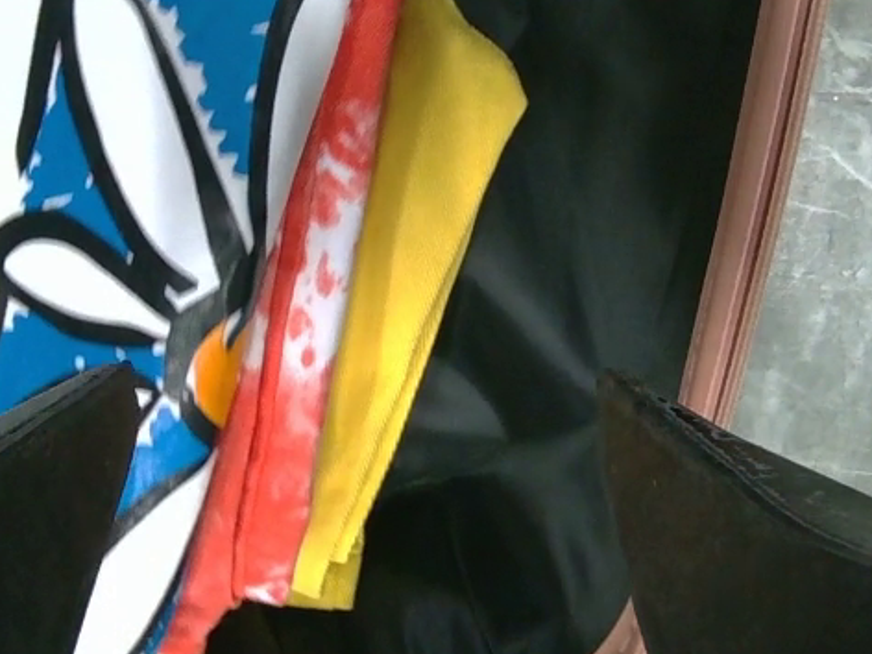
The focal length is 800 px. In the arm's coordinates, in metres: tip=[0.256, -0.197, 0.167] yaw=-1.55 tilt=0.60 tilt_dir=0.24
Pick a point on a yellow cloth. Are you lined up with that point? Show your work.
Yellow cloth: pixel (453, 89)
Spot straight below the gripper: (423, 252)
Error right in the picture ≈ 0.008 m
Error up in the picture ≈ 0.048 m
Picture right, in the arm's axes = (cos(yaw), sin(yaw)) = (cos(-1.55), sin(-1.55)) = (0.021, -1.000)
Picture up, in the arm's axes = (-sin(yaw), cos(yaw)) = (1.000, 0.021)
Move = error right × picture right + error up × picture up = 0.008 × (0.021, -1.000) + 0.048 × (1.000, 0.021) = (0.048, -0.007) m
Target = tip + move = (0.256, -0.197) + (0.048, -0.007) = (0.304, -0.204) m
Distance to move = √(0.048² + (-0.007)²) = 0.049 m
Lined up (within 0.02 m)? 0.049 ≥ 0.02, so no
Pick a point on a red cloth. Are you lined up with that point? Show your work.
Red cloth: pixel (257, 496)
Spot straight below the gripper: (423, 252)
Error right in the picture ≈ -0.042 m
Error up in the picture ≈ -0.066 m
Picture right, in the arm's axes = (cos(yaw), sin(yaw)) = (cos(-1.55), sin(-1.55)) = (0.021, -1.000)
Picture up, in the arm's axes = (-sin(yaw), cos(yaw)) = (1.000, 0.021)
Move = error right × picture right + error up × picture up = -0.042 × (0.021, -1.000) + (-0.066) × (1.000, 0.021) = (-0.067, 0.041) m
Target = tip + move = (0.256, -0.197) + (-0.067, 0.041) = (0.189, -0.156) m
Distance to move = √((-0.067)² + 0.041²) = 0.079 m
Lined up (within 0.02 m)? 0.079 ≥ 0.02, so no
